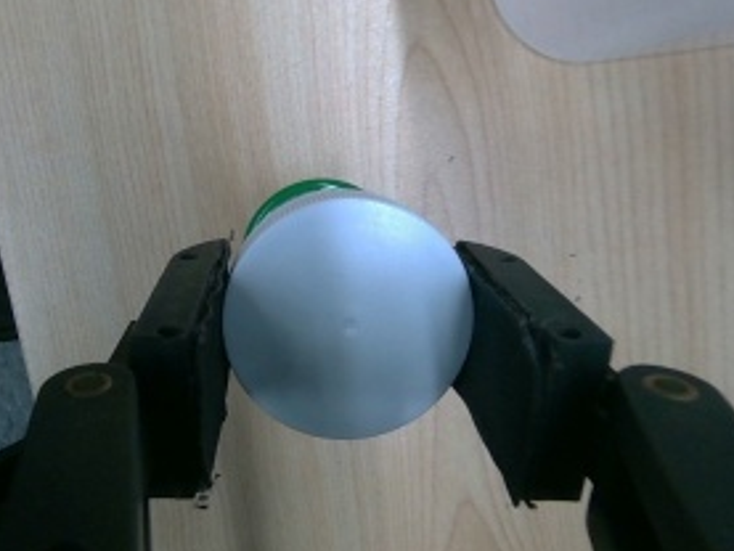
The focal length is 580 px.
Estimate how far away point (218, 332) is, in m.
0.088
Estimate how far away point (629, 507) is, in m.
0.064
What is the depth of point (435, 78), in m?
0.171
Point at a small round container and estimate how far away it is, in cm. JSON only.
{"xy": [348, 295], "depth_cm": 8.8}
